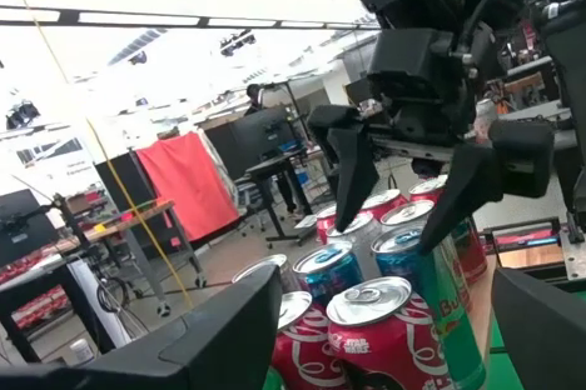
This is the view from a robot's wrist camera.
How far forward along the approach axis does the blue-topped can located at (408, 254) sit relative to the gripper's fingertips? approx. 16.8 cm
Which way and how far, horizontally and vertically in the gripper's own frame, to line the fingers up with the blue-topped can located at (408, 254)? right by 3.1 cm; down by 7.3 cm
